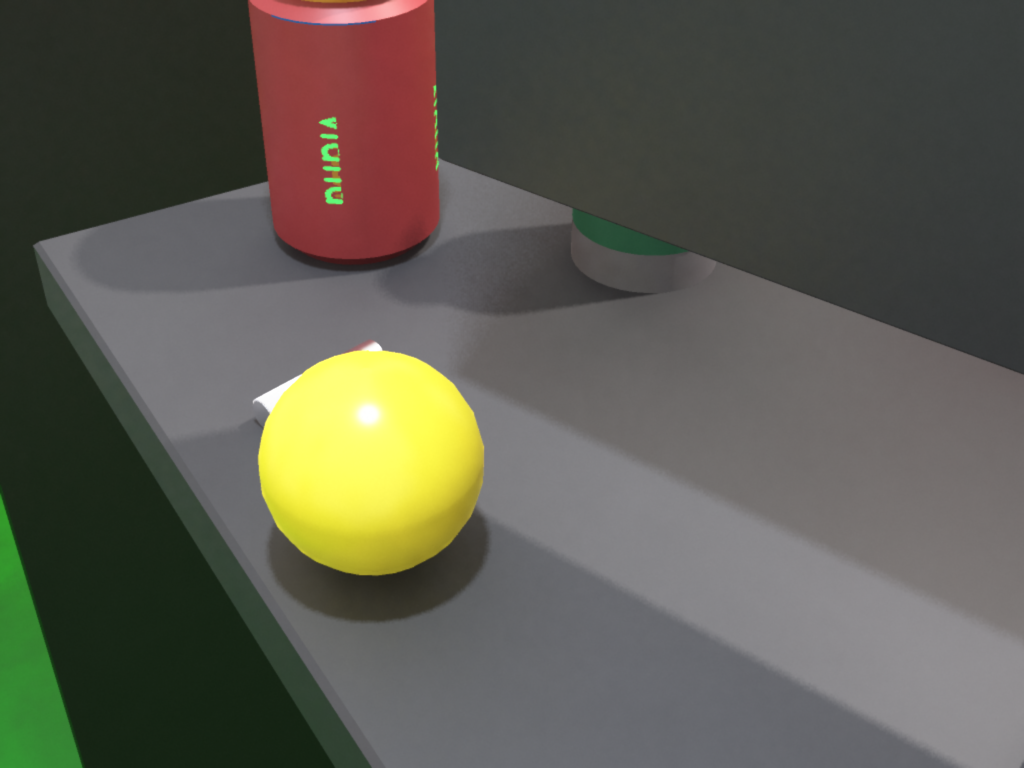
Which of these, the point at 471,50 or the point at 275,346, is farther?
the point at 275,346

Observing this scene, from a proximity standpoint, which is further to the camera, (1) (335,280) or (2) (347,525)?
(1) (335,280)

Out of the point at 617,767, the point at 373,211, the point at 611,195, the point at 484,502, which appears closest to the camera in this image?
the point at 617,767

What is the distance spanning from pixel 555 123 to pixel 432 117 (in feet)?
0.439

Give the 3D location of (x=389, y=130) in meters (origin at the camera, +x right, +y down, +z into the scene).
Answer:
(-0.040, -0.083, 0.427)

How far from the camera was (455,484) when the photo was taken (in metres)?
0.311

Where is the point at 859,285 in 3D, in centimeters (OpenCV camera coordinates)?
(7.7, -2.2, 28.6)

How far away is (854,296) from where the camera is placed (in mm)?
289

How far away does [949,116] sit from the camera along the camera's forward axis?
25.5 centimetres

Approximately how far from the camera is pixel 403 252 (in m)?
0.462

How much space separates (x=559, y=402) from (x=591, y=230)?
0.075m

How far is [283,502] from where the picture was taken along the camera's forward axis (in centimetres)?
31.0

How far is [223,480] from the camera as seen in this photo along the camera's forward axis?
1.199ft

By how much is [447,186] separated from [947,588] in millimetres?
256

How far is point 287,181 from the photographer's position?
0.441 m

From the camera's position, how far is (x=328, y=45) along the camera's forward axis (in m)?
0.404

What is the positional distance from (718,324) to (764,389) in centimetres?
3.7
